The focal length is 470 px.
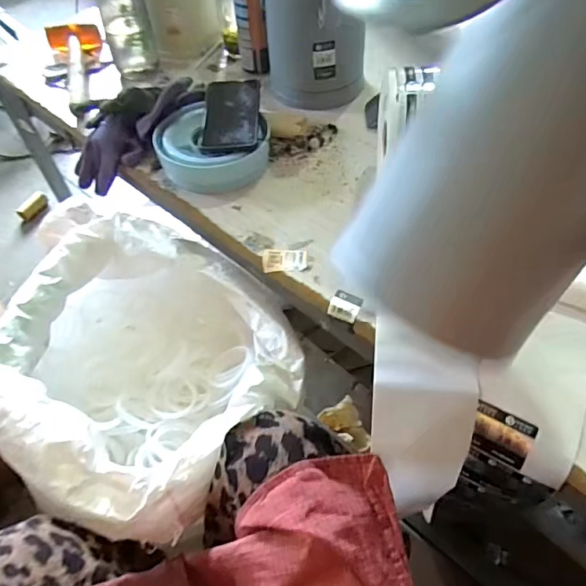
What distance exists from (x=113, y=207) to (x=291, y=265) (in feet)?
2.01

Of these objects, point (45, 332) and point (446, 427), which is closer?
point (446, 427)

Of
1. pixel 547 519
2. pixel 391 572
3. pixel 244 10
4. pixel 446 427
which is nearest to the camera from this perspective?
pixel 391 572

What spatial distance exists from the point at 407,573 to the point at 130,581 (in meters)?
0.26

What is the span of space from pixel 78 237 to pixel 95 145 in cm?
14.7

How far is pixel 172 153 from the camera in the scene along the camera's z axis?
2.105 feet

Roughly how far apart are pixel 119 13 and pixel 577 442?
0.91m

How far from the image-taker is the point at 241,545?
1.427 ft

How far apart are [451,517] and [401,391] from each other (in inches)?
17.76

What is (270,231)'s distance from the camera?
60.1 cm

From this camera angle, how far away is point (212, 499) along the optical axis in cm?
49.0

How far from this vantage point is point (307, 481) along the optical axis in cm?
43.0

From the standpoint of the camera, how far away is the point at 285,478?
0.43 metres

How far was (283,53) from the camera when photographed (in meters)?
0.72

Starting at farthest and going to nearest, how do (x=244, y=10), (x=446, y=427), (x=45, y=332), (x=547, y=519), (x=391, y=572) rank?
(x=547, y=519) → (x=244, y=10) → (x=45, y=332) → (x=446, y=427) → (x=391, y=572)

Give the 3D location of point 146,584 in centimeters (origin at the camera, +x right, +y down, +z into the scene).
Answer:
(-14.4, 28.6, 46.3)

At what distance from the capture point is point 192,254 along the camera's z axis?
0.63 m

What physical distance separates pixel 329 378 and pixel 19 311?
65.1cm

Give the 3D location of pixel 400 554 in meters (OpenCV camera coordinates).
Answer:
(0.095, 0.232, 0.420)

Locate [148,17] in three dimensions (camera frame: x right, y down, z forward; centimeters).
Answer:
(-24.6, -46.8, 80.3)

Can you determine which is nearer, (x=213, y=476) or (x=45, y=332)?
(x=213, y=476)

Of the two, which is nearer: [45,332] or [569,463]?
[569,463]

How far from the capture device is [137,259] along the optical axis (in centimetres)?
64.3
